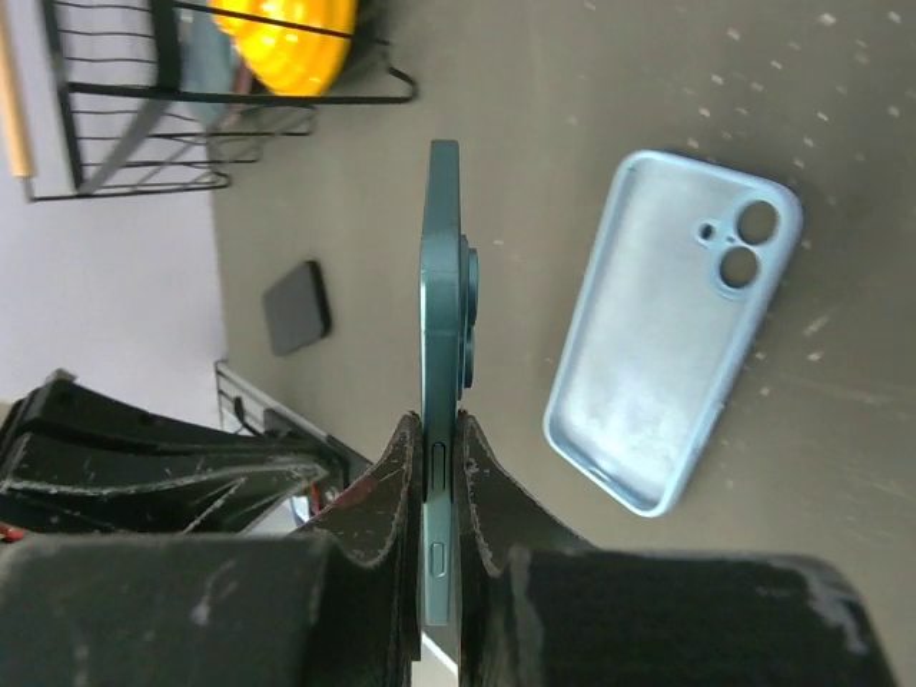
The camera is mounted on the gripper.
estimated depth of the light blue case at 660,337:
24.7 centimetres.
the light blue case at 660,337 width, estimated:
7.7 centimetres.
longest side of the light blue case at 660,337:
15.3 centimetres.
